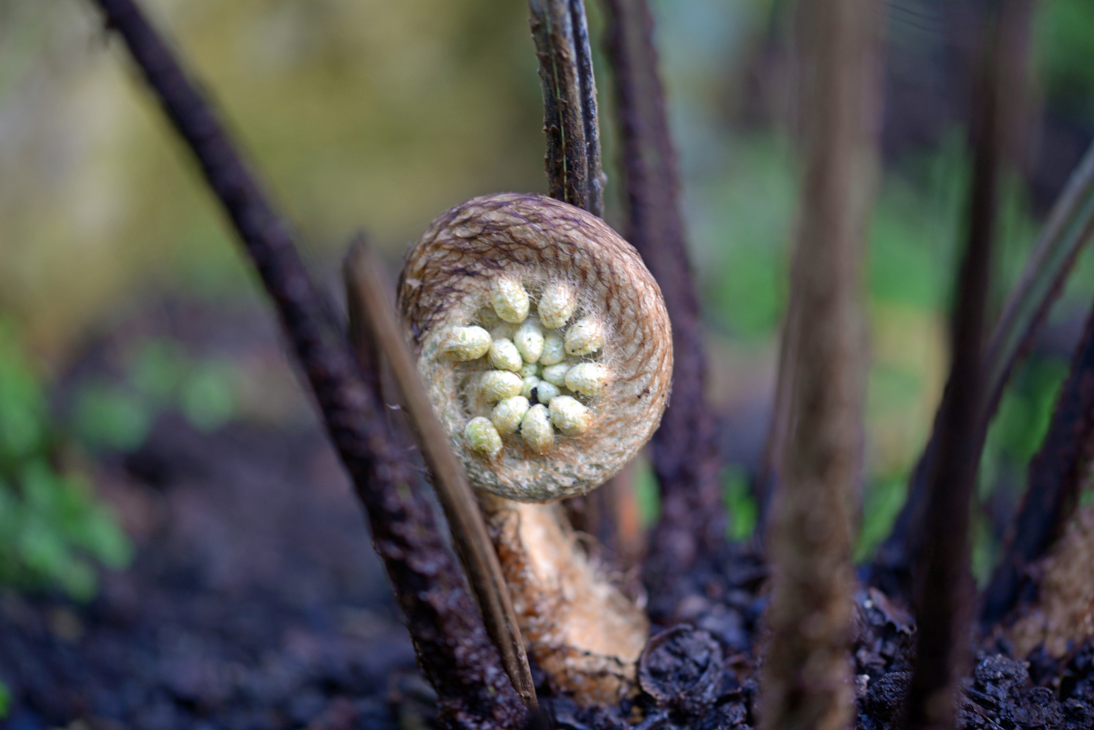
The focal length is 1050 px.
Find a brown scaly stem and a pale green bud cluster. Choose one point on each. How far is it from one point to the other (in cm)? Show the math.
Brown scaly stem: at (438, 455), depth ~ 15.7 cm
Pale green bud cluster: at (529, 367), depth ~ 17.6 cm
Offset across the image ~ 1.9 cm
Depth offset = 17.6 - 15.7 = 1.9 cm
Total distance = sqrt(offset across the image**2 + depth offset**2) = sqrt(1.9**2 + 1.9**2) = 2.7 cm
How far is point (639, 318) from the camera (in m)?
0.17
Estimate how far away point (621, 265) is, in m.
0.17
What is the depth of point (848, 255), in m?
0.12
